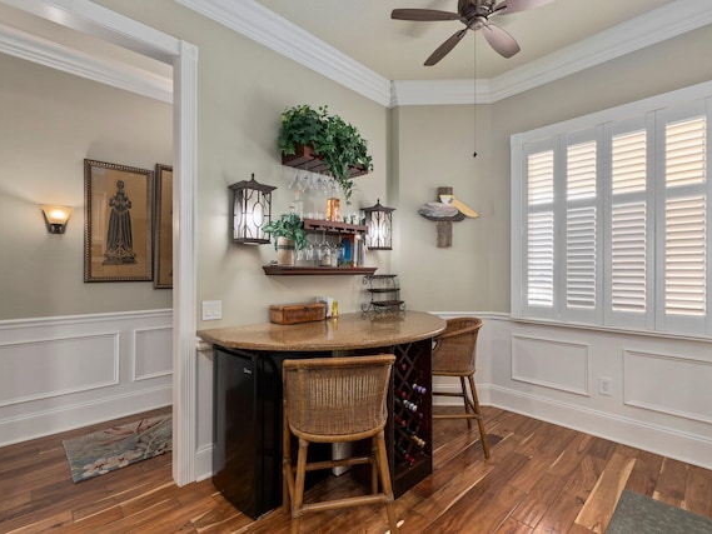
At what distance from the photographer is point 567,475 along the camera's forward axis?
2390 mm

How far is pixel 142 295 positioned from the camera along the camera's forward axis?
3667mm

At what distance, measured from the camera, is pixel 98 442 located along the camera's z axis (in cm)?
299

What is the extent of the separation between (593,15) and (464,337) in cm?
251

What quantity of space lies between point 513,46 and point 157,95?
10.6 feet

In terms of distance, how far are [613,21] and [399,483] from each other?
3.56 m

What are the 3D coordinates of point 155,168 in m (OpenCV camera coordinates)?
(-1.93, -0.96, 3.77)

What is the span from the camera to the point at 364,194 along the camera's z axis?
3.58 meters

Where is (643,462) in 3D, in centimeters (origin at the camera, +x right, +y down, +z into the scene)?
(200, 135, 253)

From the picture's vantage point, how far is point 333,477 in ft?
7.97

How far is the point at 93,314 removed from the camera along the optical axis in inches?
133

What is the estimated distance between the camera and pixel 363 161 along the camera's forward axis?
3037mm

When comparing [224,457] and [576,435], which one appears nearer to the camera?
[224,457]

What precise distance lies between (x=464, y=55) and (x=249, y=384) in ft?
10.1

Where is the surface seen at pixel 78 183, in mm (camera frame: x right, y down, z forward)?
(-2347, -712, 3336)

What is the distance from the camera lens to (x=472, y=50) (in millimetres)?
3131

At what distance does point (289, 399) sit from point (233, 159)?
5.55 ft

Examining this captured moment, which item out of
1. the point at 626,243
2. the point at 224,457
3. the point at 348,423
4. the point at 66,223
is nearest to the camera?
the point at 348,423

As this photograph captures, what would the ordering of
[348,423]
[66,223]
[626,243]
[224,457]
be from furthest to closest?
[66,223]
[626,243]
[224,457]
[348,423]

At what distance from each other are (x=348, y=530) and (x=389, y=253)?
2417mm

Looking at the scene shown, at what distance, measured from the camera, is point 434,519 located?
201 centimetres

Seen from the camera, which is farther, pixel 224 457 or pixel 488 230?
pixel 488 230

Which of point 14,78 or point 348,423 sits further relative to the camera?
point 14,78
